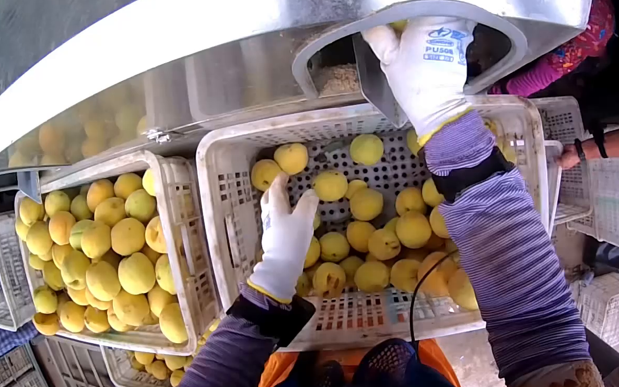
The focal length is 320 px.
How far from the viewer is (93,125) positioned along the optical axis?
52.7 cm

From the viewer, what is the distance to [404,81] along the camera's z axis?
0.25 m

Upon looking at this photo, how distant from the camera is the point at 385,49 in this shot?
0.24 m

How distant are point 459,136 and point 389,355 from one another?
273mm

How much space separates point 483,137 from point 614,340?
1.98 meters

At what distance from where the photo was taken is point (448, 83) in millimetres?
239

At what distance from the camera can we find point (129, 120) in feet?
1.74

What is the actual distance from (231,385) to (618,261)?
74.38 inches

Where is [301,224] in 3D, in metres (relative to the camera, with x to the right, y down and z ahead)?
(-0.010, 0.038, 0.392)

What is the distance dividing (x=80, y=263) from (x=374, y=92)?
58.0 centimetres

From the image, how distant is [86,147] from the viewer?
0.54 m

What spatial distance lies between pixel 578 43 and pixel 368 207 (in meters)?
0.81

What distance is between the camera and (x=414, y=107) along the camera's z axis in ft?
0.83

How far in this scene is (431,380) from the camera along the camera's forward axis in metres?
0.26

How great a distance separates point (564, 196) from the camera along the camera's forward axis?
47.15 inches

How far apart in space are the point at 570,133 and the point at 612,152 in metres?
0.52

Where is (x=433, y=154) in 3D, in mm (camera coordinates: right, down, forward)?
(102, -34, 253)

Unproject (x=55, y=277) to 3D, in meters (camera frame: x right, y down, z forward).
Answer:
(-0.594, 0.175, 0.554)
